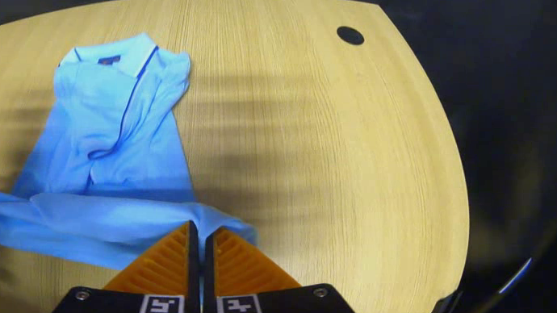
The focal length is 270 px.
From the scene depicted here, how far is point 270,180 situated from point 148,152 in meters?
0.142

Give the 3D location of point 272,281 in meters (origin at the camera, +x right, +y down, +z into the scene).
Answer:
(0.002, 0.059, 0.099)

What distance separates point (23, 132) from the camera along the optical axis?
238 mm

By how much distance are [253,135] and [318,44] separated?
0.233 m

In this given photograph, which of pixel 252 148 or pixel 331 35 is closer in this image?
pixel 252 148

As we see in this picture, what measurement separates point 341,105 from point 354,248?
212 mm

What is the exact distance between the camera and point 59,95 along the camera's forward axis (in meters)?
0.267

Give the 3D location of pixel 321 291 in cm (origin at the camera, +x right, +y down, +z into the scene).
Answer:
(2.0, 5.6, 8.3)

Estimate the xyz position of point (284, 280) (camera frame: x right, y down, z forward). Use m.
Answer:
(0.007, 0.059, 0.100)

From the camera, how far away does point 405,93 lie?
391 mm

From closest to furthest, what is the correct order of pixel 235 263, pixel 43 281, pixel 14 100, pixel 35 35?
pixel 235 263 < pixel 43 281 < pixel 14 100 < pixel 35 35

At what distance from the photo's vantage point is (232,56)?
1.196 ft

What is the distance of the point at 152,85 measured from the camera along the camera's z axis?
0.953 feet

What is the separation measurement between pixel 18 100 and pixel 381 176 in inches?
22.30

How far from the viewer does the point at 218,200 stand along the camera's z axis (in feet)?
0.881

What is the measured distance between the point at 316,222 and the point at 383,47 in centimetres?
38.4

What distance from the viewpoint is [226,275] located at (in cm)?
10.0

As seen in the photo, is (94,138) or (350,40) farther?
(350,40)

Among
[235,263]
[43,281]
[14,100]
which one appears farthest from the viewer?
[14,100]

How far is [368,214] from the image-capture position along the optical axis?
0.291 m

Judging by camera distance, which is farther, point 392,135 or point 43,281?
point 392,135

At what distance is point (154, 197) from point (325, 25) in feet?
1.466

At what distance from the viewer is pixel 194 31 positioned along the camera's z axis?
0.380 meters
